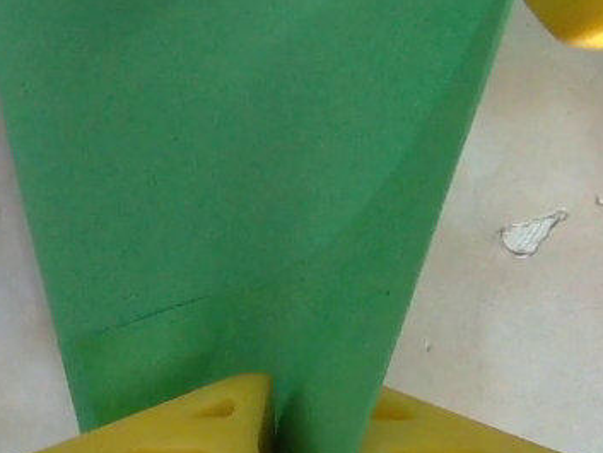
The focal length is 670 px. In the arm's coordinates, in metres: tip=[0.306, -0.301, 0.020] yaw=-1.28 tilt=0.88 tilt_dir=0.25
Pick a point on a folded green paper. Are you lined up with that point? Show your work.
Folded green paper: pixel (240, 93)
Where the gripper would land if lowered vertically: (302, 411)
Error right in the picture ≈ -0.010 m
Error up in the picture ≈ 0.052 m
Picture right, in the arm's axes = (cos(yaw), sin(yaw)) = (cos(-1.28), sin(-1.28)) = (0.287, -0.958)
Picture up, in the arm's axes = (-sin(yaw), cos(yaw)) = (0.958, 0.287)
Move = error right * picture right + error up * picture up = -0.010 * (0.287, -0.958) + 0.052 * (0.958, 0.287) = (0.047, 0.025) m
Target = tip + move = (0.306, -0.301) + (0.047, 0.025) = (0.353, -0.276) m
Distance to move = sqrt(0.047^2 + 0.025^2) = 0.053 m
Lined up (within 0.02 m)? 0.053 >= 0.02, so no
